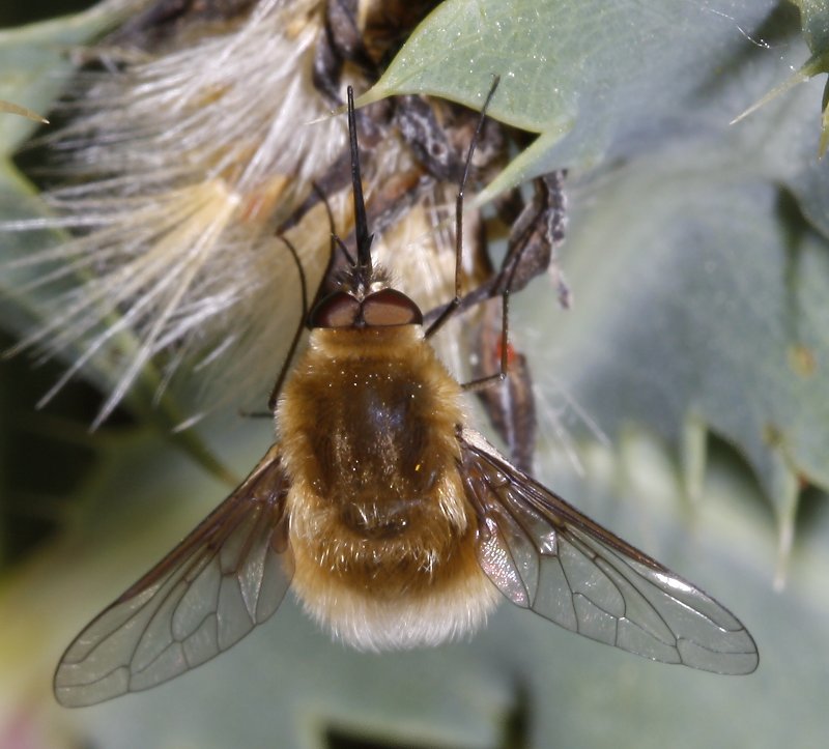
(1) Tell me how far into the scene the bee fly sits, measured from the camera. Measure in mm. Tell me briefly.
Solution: From where the picture was taken, the bee fly is about 61mm away.
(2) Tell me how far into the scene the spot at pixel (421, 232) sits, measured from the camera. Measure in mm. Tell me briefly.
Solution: From where the picture was taken, the spot at pixel (421, 232) is about 66mm away.
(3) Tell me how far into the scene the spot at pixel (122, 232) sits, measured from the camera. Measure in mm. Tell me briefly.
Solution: From where the picture was taken, the spot at pixel (122, 232) is about 71mm away.
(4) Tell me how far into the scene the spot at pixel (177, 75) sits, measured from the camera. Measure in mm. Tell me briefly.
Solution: From where the picture was taken, the spot at pixel (177, 75) is about 70mm away.
